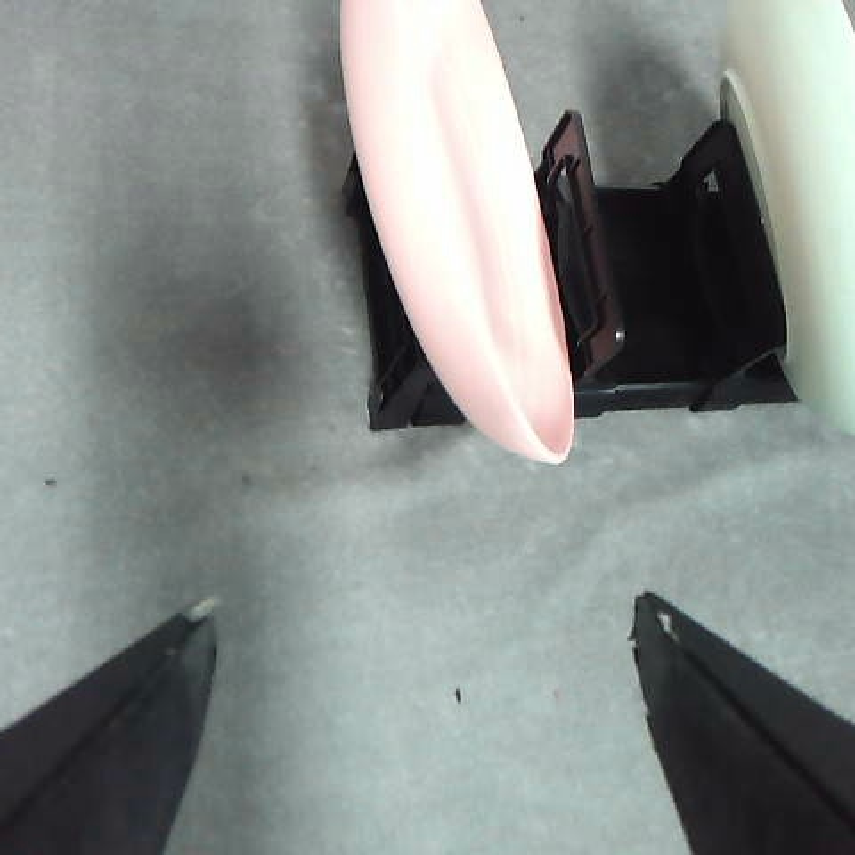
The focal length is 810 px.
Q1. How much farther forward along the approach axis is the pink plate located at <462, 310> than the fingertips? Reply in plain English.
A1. Along where the gripper points, the separation between its tips and the pink plate located at <462, 310> is 0.114 metres.

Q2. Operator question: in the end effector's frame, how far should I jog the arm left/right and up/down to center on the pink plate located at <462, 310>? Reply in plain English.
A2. The alignment correction needed for the pink plate located at <462, 310> in the gripper's own frame is 0.009 metres to the right and 0.024 metres up.

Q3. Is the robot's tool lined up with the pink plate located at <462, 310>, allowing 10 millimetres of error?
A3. No.

